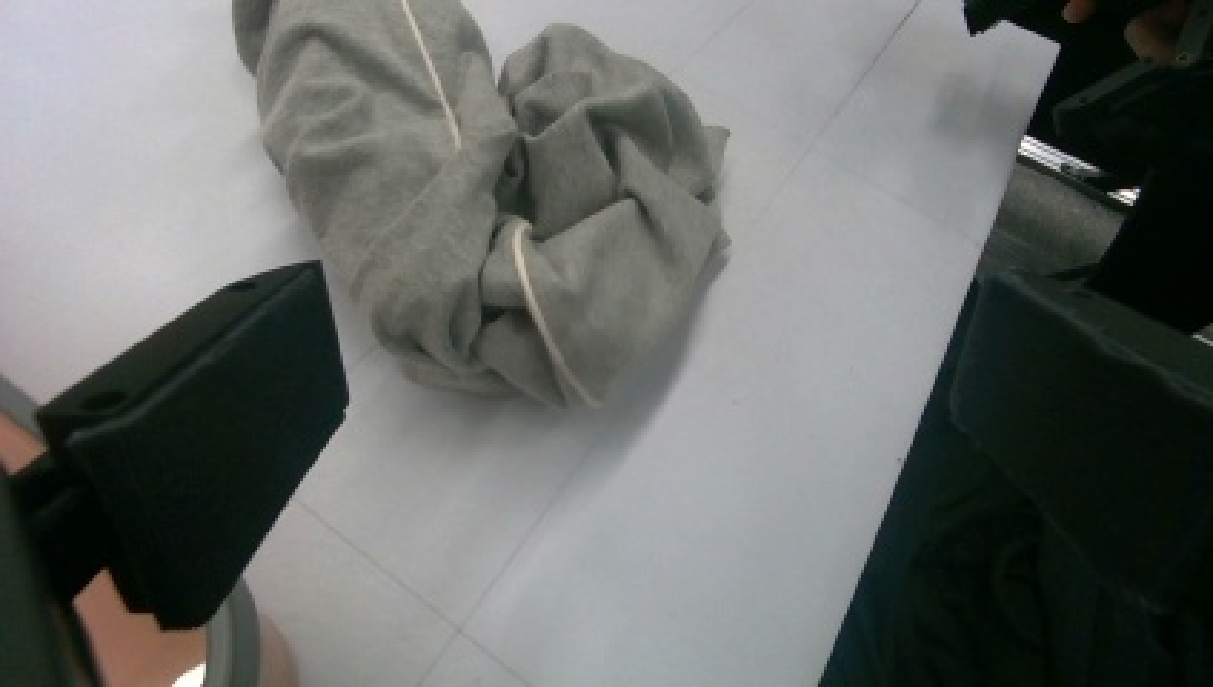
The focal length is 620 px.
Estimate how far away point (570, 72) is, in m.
0.220
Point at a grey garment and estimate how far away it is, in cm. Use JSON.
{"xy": [502, 296], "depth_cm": 18.5}
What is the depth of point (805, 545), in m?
0.228
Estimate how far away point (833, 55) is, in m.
0.405
